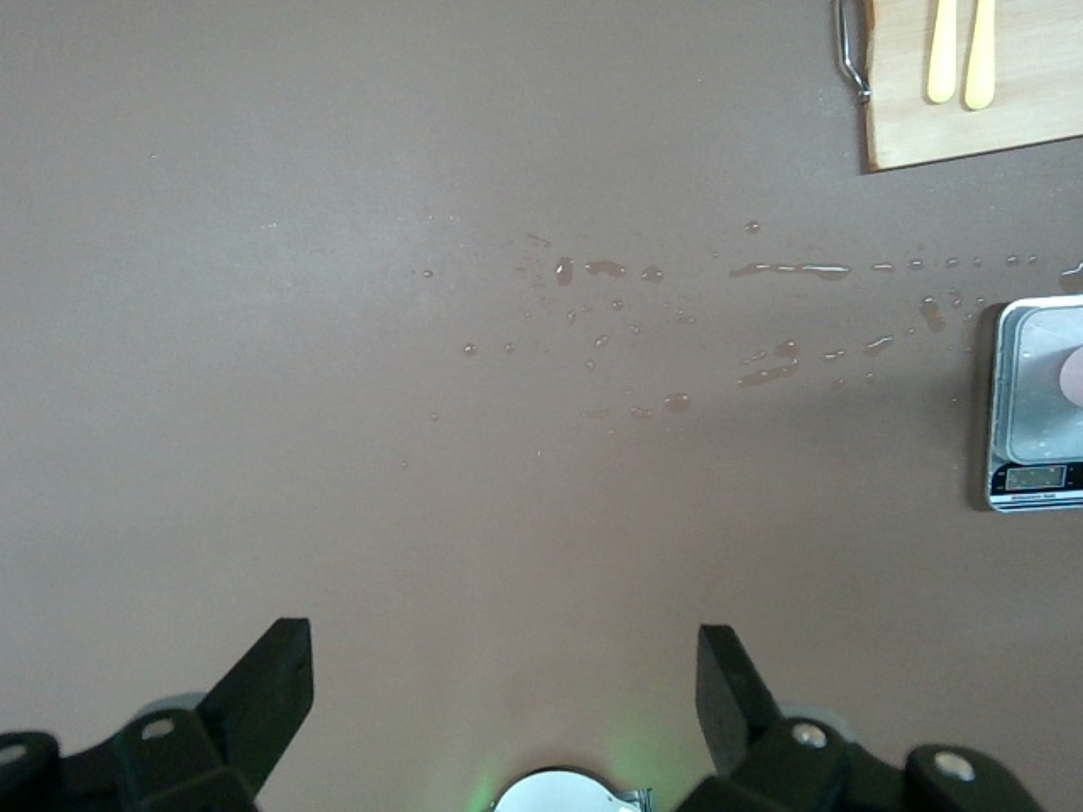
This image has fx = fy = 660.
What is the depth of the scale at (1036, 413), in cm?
63.5
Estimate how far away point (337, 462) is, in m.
0.651
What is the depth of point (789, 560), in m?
0.666
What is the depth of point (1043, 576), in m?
0.664
